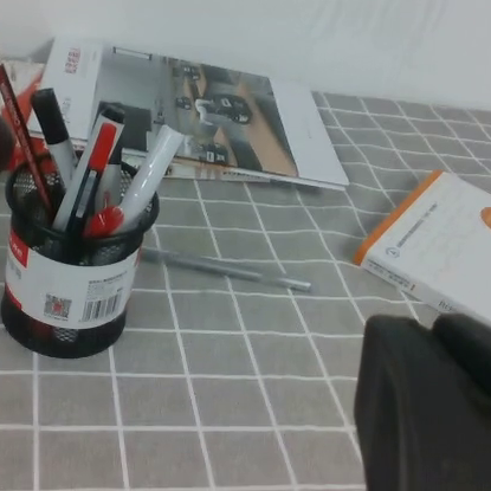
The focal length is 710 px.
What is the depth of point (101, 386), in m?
0.438
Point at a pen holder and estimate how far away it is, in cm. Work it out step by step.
Position in the image: (68, 284)
Opposite edges: (7, 253), (131, 282)
Apparent span = √((131 - 7)² + (282 - 253)²) = 127 px
True span ≈ 7.7 cm
Depth = focal length × true span / apparent span = 710 × 7.7 / 127 = 43.0 cm
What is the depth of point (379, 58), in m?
0.833
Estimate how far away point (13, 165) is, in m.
0.601
